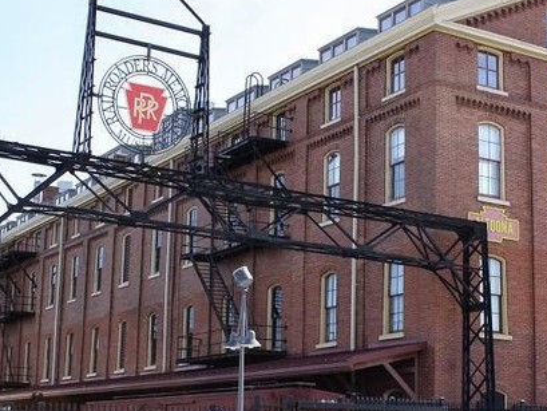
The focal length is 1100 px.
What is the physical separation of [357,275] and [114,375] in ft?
62.0

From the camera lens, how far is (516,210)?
29256 millimetres

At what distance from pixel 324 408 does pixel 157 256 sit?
2417 centimetres

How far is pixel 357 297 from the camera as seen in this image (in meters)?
29.9

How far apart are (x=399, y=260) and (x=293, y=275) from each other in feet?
27.7

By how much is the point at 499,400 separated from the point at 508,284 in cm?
309

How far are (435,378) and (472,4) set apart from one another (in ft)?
32.7

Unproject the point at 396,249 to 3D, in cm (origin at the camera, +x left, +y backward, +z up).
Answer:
(-322, -2867, -116)

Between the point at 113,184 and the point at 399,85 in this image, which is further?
the point at 113,184

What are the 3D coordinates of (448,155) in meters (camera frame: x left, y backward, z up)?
(-4.49, -28.06, 1.27)

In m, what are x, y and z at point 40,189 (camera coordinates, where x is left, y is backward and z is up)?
(4.51, -21.55, 0.31)

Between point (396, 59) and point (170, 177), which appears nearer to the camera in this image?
point (170, 177)

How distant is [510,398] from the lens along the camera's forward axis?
27.9 metres

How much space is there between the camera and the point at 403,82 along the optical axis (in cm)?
2966

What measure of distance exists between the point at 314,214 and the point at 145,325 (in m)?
13.6

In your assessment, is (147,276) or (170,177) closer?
(170,177)

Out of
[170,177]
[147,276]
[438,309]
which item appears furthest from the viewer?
[147,276]

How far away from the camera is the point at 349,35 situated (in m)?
33.9

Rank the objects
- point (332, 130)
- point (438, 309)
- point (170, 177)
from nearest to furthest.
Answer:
point (170, 177)
point (438, 309)
point (332, 130)

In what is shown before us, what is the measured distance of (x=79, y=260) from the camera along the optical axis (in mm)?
51442

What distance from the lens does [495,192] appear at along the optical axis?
2915cm

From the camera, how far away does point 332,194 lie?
32002 millimetres

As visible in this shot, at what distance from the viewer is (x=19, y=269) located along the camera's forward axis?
5884cm
